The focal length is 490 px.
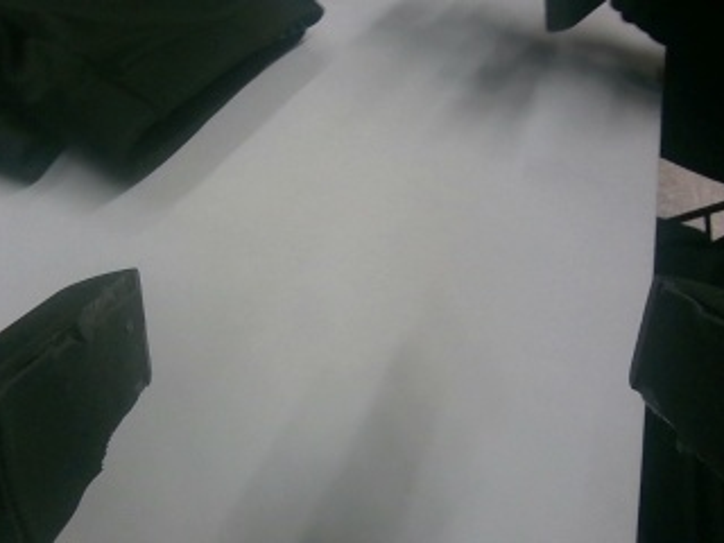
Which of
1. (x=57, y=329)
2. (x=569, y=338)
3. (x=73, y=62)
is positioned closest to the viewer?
(x=57, y=329)

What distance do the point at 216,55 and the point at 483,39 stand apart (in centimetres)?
21.6

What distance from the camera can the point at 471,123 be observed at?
28.4cm

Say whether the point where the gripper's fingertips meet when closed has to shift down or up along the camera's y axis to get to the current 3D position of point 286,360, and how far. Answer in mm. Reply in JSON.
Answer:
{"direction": "down", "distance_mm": 28}

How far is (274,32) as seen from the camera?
0.248m

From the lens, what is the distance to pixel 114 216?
0.181 m

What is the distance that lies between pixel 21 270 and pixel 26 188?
0.037 meters

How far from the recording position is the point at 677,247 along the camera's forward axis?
338mm

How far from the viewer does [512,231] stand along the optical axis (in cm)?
23.7

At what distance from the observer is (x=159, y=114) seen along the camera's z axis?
0.177 metres

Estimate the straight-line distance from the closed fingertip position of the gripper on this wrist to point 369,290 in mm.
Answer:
81

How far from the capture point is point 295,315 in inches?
6.97

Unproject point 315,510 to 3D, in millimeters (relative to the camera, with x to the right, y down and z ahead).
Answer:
(-13, 69, 141)

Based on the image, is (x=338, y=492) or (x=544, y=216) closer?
(x=338, y=492)

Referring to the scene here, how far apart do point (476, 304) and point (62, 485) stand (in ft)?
0.544

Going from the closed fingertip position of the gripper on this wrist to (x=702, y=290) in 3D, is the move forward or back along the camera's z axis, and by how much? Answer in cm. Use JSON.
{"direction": "back", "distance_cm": 2.9}

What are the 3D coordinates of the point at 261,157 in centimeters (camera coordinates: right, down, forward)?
(-4.6, -5.2, 22.1)

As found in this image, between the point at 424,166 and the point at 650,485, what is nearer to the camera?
the point at 650,485

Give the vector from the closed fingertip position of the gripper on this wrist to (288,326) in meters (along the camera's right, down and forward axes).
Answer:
(-0.032, 0.018, 0.062)

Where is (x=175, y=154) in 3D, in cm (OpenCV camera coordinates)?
(-8.0, -5.0, 20.8)

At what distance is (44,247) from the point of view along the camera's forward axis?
0.543ft

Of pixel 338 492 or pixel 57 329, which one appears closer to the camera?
pixel 57 329

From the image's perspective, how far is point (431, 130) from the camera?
10.58 inches

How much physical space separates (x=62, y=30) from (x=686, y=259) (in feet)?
1.192

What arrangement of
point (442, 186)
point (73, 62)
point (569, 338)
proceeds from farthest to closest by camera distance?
1. point (442, 186)
2. point (569, 338)
3. point (73, 62)

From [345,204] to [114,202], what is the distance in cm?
9.4

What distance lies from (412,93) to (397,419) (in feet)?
0.641
